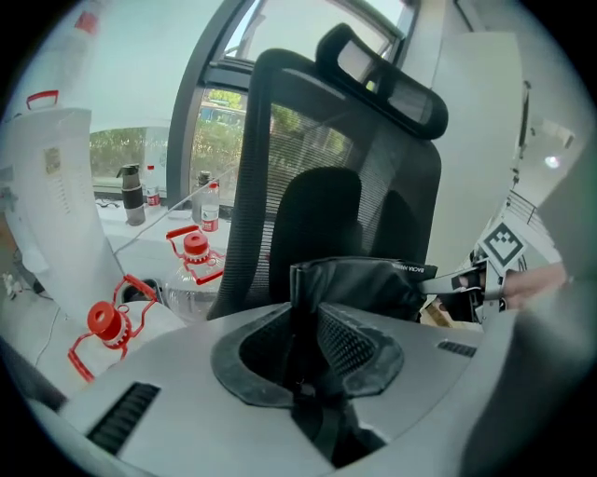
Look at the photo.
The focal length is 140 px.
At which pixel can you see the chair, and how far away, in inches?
(270, 140), 6.8 inches
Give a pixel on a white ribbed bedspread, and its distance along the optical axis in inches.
This image doesn't seem to have a white ribbed bedspread in it.
